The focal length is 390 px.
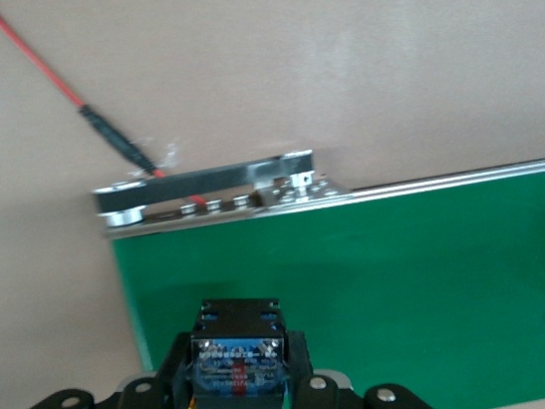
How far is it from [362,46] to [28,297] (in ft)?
0.951

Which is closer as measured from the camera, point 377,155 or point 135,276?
point 135,276

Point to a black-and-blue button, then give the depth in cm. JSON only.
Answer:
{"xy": [239, 347], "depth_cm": 13.7}

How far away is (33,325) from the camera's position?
27.4 cm

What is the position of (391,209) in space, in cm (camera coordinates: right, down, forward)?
(6.4, 0.3, 21.0)

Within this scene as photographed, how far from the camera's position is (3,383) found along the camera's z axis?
0.918ft

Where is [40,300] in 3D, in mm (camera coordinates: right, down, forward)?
(-166, 69, 270)

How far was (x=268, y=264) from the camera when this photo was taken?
21.0 centimetres

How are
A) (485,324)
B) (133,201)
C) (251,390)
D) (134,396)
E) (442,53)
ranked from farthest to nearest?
(442,53) > (485,324) > (133,201) > (251,390) > (134,396)

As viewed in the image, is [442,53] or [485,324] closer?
[485,324]

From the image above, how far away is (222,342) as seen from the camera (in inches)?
5.39

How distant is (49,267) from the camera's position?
0.874ft

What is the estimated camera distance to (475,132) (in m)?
0.280

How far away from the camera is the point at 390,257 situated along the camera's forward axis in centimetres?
21.6

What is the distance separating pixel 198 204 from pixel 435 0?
0.206 metres

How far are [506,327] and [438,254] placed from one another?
2.65 inches

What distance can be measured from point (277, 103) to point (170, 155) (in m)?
0.080

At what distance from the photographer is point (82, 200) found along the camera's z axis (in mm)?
259
